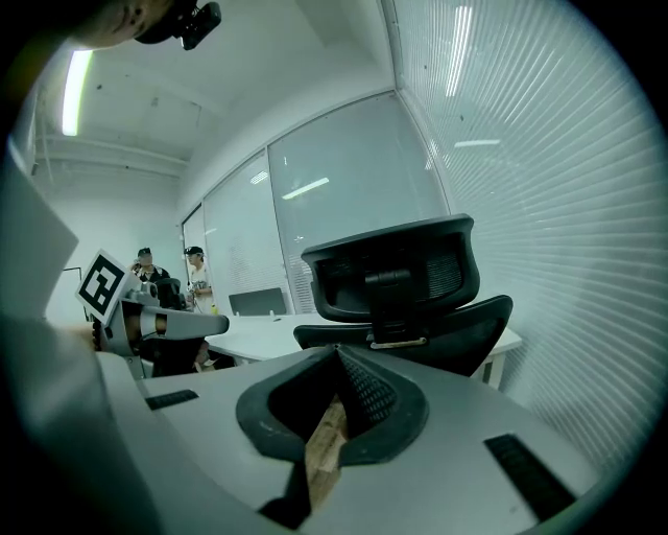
the depth at the surface at (317, 207)?
1) 0.81 m
2) 1.15 m
2) 1.15 m
For this photo, is the surface at (224, 166) or the surface at (314, 262) closer to the camera?
1) the surface at (314, 262)
2) the surface at (224, 166)
1) the surface at (314, 262)
Which is nearer in depth, the surface at (265, 141) or the surface at (214, 242)?
1) the surface at (214, 242)
2) the surface at (265, 141)
2) the surface at (265, 141)
Which is farther from the spot the photo was taken from, the surface at (306, 286) or the surface at (231, 308)?
1) the surface at (306, 286)
2) the surface at (231, 308)
2) the surface at (231, 308)
Straight-line distance, the surface at (306, 286) to the surface at (224, 166)?
1) 4.02 m
2) 1.86 m
3) 0.86 m
2) 1.86 m
Find the distance between the surface at (231, 308) and the surface at (214, 242).
1) 1.83 m
2) 0.84 m
3) 4.01 m
4) 8.76 m
2) 0.84 m
